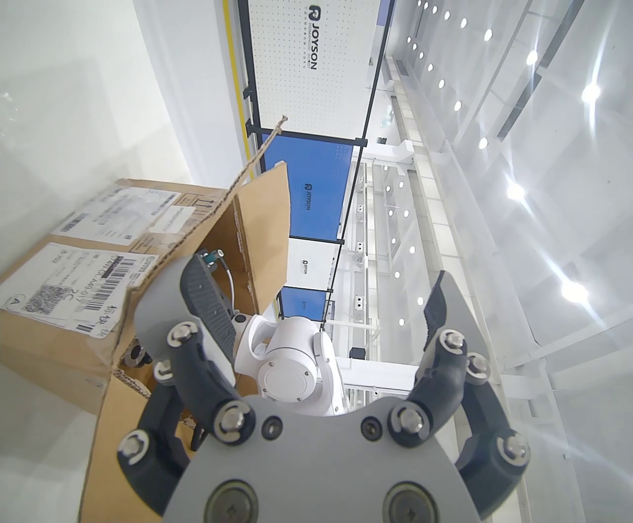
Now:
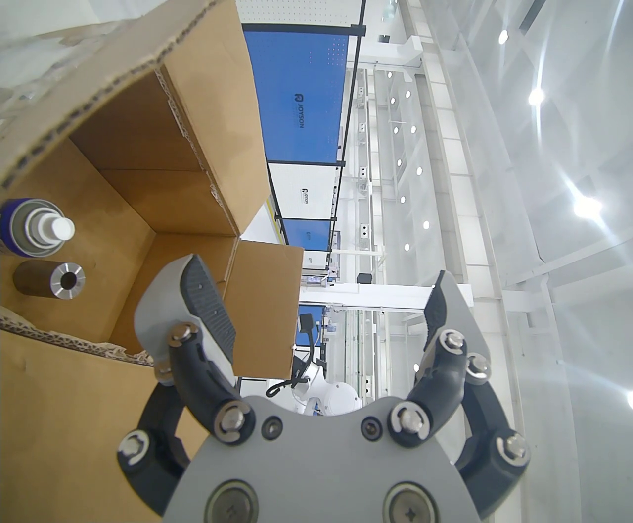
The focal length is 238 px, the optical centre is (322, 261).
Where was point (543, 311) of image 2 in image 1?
[544, 397]
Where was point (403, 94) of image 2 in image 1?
[397, 184]
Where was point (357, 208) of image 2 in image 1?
[352, 280]
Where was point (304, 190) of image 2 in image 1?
[305, 262]
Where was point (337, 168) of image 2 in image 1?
[337, 245]
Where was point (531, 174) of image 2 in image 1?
[517, 258]
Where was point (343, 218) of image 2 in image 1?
[339, 289]
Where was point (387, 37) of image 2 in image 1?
[385, 140]
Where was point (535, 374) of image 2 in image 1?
[541, 467]
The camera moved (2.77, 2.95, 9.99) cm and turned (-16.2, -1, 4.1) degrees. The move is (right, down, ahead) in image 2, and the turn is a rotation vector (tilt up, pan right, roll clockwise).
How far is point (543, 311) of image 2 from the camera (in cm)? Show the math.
Same point in image 1: (544, 397)
Lens distortion: too large to triangulate
Depth: about 383.4 cm
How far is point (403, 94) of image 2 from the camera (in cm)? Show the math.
Same point in image 1: (397, 184)
Lens distortion: small
With the camera's turn undone = (397, 184) rotated by (16.2, 1, -4.1) degrees = (404, 92)
Disparity in y = 92 - 94 = -2 px, too small to triangulate
Depth: about 664.4 cm
